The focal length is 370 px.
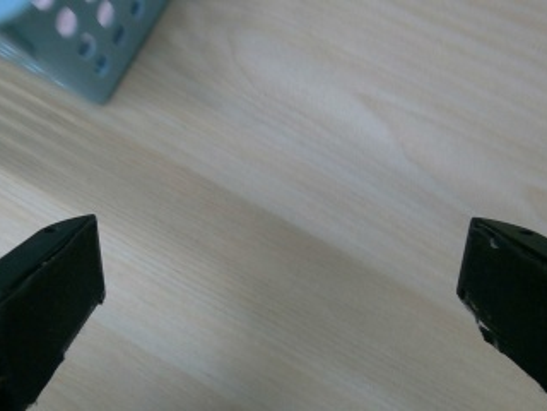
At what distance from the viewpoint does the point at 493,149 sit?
0.177 metres

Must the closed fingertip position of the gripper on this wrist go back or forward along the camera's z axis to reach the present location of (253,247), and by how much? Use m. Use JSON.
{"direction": "forward", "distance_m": 0.055}

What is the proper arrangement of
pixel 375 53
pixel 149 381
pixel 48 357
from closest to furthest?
pixel 48 357 < pixel 149 381 < pixel 375 53

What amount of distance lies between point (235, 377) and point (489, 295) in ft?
0.378

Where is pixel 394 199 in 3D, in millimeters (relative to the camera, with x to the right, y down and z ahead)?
(54, -3, 173)

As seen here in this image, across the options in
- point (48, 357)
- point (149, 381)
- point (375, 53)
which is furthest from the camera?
point (375, 53)

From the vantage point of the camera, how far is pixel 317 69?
178 millimetres

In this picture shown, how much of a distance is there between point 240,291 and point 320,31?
0.129m

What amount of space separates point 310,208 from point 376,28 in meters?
0.093

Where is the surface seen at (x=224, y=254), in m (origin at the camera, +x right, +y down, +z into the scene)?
(-0.022, 0.022, 0.167)

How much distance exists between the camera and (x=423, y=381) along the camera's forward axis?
0.539 feet

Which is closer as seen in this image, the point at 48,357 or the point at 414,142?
the point at 48,357

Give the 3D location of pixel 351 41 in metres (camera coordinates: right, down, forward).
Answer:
(0.037, -0.078, 0.180)

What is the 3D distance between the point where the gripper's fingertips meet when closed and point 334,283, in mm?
67

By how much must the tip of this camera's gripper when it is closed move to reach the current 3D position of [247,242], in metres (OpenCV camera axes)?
(-0.013, 0.010, 0.055)

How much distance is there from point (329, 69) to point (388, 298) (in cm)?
10.9

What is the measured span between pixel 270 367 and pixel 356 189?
0.088m

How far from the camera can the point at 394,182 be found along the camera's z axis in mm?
174

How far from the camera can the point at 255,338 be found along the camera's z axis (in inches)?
6.44

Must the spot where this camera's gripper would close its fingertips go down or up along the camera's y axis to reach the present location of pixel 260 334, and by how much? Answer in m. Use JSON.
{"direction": "down", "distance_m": 0.050}

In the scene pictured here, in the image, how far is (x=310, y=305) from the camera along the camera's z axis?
16.6 centimetres

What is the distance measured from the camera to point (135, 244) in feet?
0.545

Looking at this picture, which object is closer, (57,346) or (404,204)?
(57,346)

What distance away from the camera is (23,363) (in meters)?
0.058

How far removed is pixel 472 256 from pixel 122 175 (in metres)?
0.144

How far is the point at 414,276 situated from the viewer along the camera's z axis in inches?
6.66
